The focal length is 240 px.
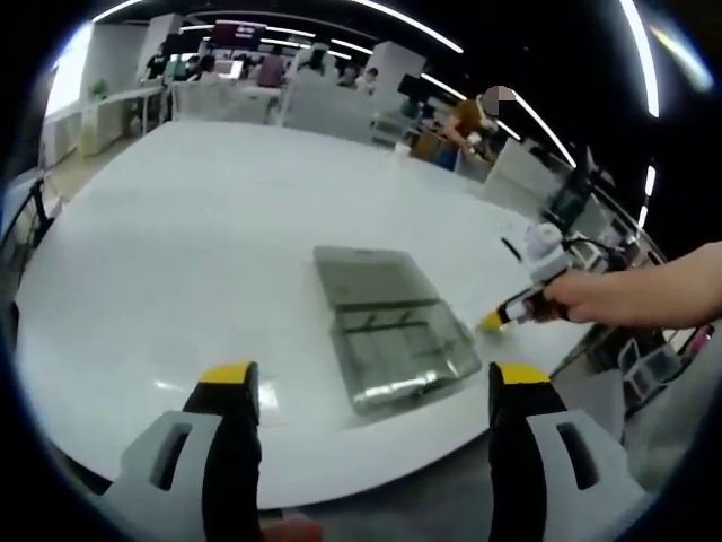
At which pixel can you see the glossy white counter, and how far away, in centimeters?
[169, 248], 26.6 centimeters

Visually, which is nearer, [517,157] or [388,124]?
[517,157]

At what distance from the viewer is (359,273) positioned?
349 millimetres

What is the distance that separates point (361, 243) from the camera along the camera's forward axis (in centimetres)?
44.7

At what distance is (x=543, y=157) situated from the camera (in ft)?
13.486

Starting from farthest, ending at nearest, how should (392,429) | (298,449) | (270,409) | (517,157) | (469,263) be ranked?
(517,157) > (469,263) > (392,429) > (270,409) > (298,449)

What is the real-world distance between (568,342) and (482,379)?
0.397 metres

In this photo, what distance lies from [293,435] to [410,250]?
39.9 centimetres

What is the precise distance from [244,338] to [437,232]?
20.22 inches

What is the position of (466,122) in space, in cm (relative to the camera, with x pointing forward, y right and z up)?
(139.0, 66.9, 98.2)

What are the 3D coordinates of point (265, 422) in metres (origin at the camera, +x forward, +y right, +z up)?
(0.174, -0.100, -0.152)

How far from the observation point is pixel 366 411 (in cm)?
22.1

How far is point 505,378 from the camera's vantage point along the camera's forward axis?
0.091 metres

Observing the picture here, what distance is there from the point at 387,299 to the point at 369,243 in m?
0.160

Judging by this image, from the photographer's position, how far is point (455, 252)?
56.0cm

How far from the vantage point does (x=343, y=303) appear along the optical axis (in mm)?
286

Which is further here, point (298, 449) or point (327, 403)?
point (327, 403)

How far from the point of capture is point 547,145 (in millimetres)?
3898
